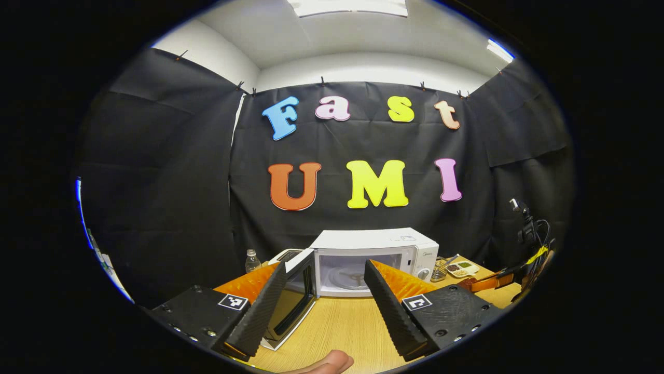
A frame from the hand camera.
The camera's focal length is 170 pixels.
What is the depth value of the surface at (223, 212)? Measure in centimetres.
approximately 76.8 centimetres
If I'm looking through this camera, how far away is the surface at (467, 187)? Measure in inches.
approximately 29.1 inches
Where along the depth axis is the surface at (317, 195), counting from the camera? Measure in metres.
approximately 0.854 metres
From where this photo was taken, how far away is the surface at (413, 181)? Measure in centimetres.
approximately 81.7 centimetres
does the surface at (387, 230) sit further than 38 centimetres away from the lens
yes
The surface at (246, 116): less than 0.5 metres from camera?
no
